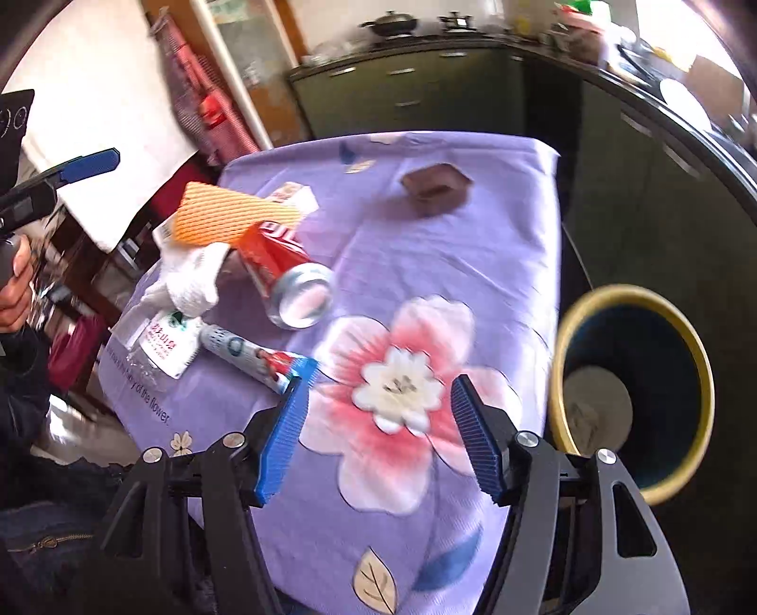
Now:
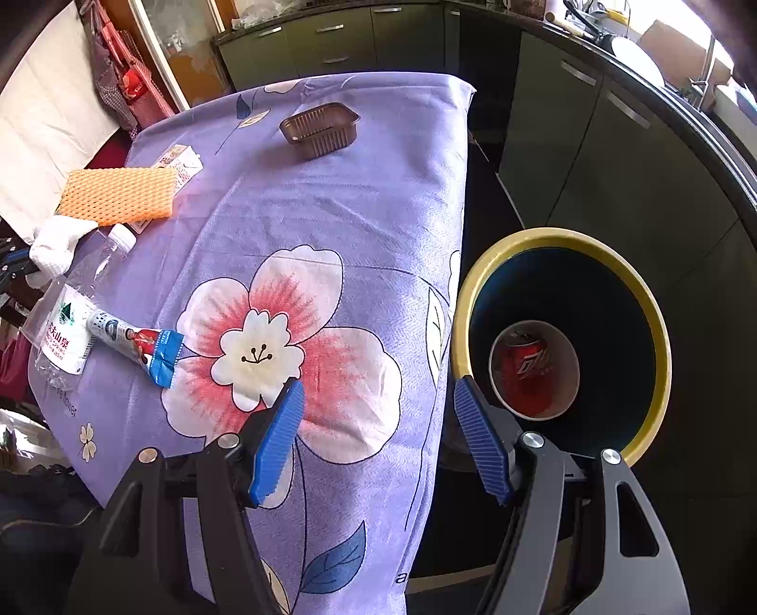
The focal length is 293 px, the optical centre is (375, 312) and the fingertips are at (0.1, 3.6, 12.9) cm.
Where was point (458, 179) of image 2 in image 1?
[554, 244]
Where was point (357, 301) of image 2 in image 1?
[487, 346]
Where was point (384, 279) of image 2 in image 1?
[507, 329]
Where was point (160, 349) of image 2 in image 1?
[296, 371]
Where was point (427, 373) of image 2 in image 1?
[535, 405]
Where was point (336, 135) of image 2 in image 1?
[453, 196]
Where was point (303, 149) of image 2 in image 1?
[425, 207]
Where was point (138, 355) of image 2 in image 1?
[268, 374]
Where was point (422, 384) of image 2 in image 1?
[531, 414]
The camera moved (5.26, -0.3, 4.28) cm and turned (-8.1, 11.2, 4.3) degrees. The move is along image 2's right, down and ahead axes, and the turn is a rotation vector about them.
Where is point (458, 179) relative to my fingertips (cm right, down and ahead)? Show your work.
Match in image 1: (554, 244)
Lens distortion: too large to triangulate
Depth by eye: about 22.1 cm
Right of the camera: about 6.9 cm
Down from the camera: about -11.2 cm
Offset = (right, down, depth) - fingertips = (6.9, -11.2, 22.1) - (0.1, 3.6, 12.9) = (6.8, -14.8, 9.2) cm
Would the fingertips close on that exact spot? no
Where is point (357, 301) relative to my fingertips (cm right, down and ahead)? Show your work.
Match in image 1: (487, 346)
Lens distortion: too large to triangulate
Depth by eye: about 17.6 cm
Right of the camera = (x - centre x) * depth / focal length = (357 - 375) * 17.6 / 293 = -1.1 cm
Down from the camera = (y - centre y) * depth / focal length = (301 - 312) * 17.6 / 293 = -0.7 cm
Offset = (right, down, depth) - fingertips = (-1.1, -0.7, 17.6) - (0.1, 3.6, 12.9) = (-1.2, -4.3, 4.7) cm
Would the fingertips close on that exact spot? no
